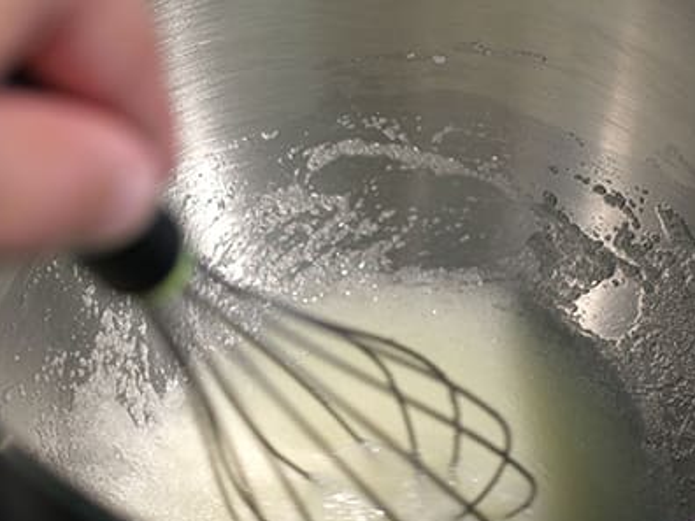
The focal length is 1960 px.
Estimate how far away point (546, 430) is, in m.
0.641
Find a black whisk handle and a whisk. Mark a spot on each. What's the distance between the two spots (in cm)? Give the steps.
Black whisk handle: pixel (141, 258), depth ≈ 47.6 cm
Whisk: pixel (313, 406), depth ≈ 64.6 cm
Gap in the image plane ≈ 6.0 cm
Depth gap = 64.6 − 47.6 = 17.0 cm
Straight-line distance = √(gap in the image plane² + depth gap²) = √(6.0² + 17.0²) = 18.0 cm
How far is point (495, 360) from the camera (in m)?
0.660
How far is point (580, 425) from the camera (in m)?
0.642
